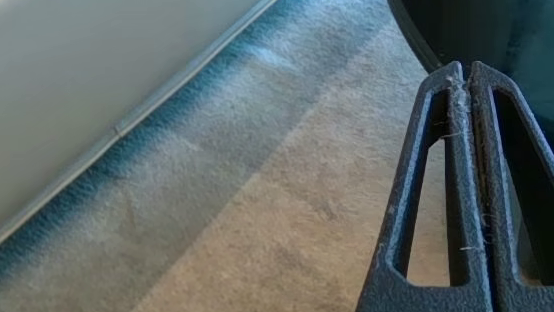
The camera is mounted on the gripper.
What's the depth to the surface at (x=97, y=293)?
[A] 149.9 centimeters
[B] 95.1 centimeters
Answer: [B]
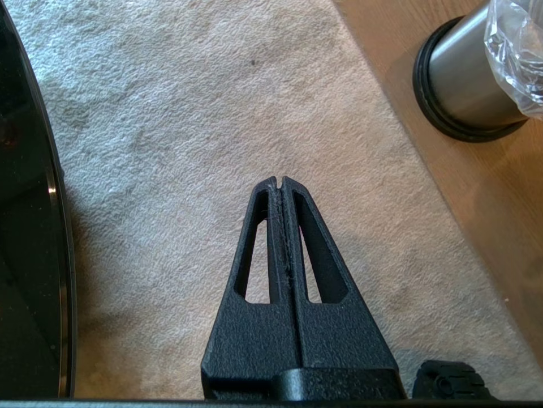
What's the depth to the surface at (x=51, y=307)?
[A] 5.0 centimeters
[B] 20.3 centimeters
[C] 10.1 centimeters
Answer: [B]
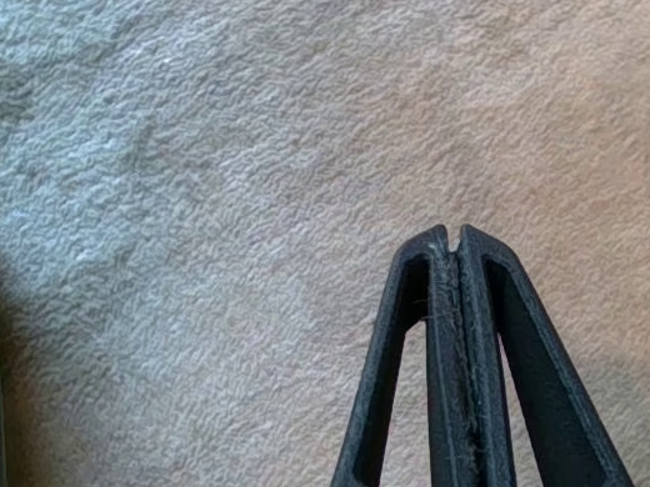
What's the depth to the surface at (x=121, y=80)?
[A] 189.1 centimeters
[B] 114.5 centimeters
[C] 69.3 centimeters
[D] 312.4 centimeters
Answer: [C]
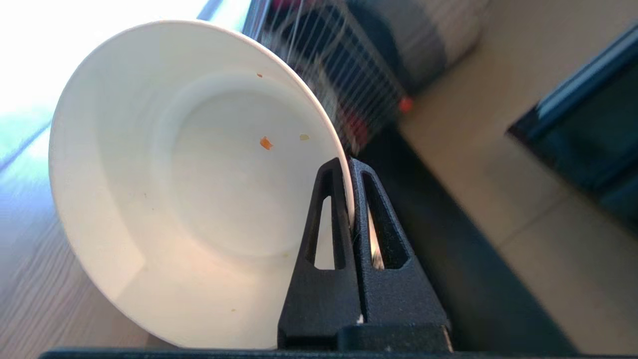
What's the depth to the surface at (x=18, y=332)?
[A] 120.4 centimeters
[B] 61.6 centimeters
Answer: [B]
